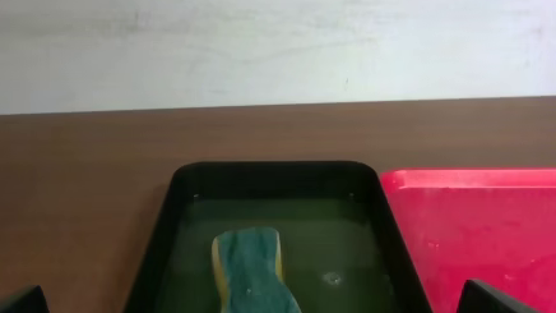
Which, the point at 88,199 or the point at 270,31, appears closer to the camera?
the point at 88,199

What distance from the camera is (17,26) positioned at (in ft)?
1.805

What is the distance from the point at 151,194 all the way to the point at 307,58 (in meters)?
0.303

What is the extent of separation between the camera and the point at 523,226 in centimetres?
38.1

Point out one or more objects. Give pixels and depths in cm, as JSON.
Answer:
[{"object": "dark green-black tray", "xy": [339, 304], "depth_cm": 30.1}, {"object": "white wall", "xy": [255, 17], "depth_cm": 56.3}]

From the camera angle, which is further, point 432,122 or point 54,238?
point 432,122

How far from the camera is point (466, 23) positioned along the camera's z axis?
23.07 inches

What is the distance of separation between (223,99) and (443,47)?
1.062 ft

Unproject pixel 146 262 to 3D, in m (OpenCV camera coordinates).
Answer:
(-0.092, 0.074, 0.283)

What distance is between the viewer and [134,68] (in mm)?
587

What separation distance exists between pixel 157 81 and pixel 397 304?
452 millimetres

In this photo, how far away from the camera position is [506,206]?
0.407 metres

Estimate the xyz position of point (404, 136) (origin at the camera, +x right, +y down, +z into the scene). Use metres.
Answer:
(0.160, -0.026, 0.534)

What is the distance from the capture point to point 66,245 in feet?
1.176

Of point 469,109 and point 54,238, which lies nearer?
point 54,238

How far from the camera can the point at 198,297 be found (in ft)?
1.006

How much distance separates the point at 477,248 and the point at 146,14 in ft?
1.579

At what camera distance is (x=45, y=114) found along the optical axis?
23.82 inches
